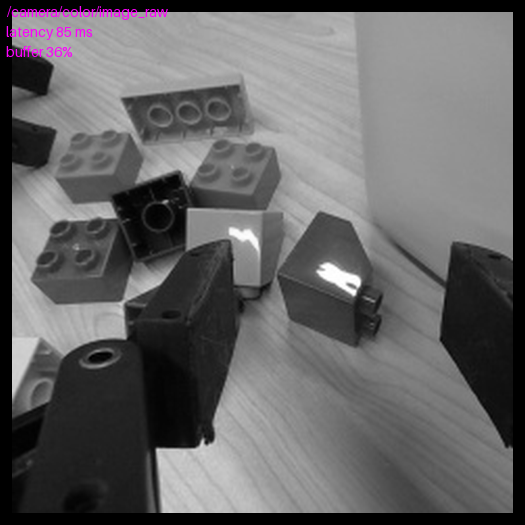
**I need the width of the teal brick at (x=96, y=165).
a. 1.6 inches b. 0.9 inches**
a

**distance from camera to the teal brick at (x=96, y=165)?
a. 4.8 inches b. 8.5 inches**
b

